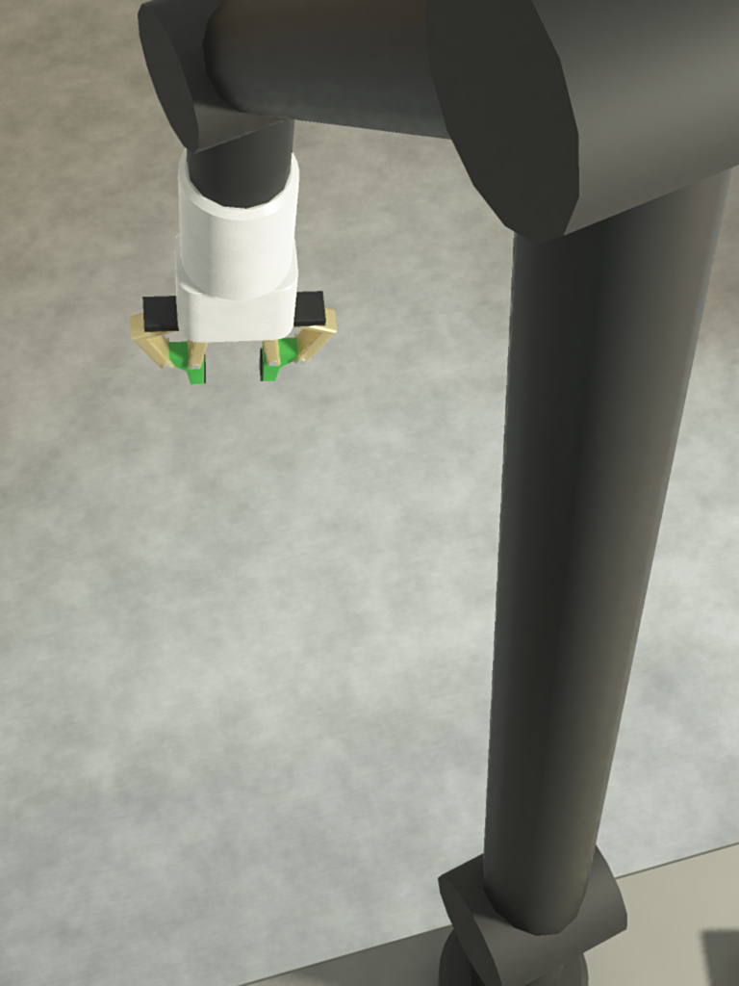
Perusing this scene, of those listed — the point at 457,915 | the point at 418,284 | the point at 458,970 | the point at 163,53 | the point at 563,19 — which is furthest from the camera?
the point at 418,284

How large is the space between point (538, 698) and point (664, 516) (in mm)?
1434

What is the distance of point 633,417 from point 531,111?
0.327ft

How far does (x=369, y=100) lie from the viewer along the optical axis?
15.22 inches

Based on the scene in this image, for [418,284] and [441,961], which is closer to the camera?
[441,961]

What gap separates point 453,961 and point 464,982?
12 mm

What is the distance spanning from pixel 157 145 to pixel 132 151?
40 millimetres

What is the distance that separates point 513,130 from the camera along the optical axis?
28.0cm

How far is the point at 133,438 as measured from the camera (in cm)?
193.7

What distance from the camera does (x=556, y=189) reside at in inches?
10.75

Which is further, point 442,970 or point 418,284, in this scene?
point 418,284

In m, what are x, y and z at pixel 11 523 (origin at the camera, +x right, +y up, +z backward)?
(-0.465, -0.039, -1.864)

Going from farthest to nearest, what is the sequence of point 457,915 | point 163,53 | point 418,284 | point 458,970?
point 418,284
point 458,970
point 457,915
point 163,53

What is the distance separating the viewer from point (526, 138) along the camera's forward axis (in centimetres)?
27.6

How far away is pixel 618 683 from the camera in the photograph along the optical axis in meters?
0.462

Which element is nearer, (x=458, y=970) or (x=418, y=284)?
(x=458, y=970)

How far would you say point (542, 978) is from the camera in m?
0.683

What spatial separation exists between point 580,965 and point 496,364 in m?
1.319

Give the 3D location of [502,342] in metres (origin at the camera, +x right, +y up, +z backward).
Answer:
(0.187, 0.212, -2.021)

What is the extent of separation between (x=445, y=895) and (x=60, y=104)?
1.908 m

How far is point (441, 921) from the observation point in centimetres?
156.9

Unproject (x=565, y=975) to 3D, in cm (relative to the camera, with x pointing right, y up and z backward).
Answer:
(10.2, -25.2, -74.9)

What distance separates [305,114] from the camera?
1.520 ft
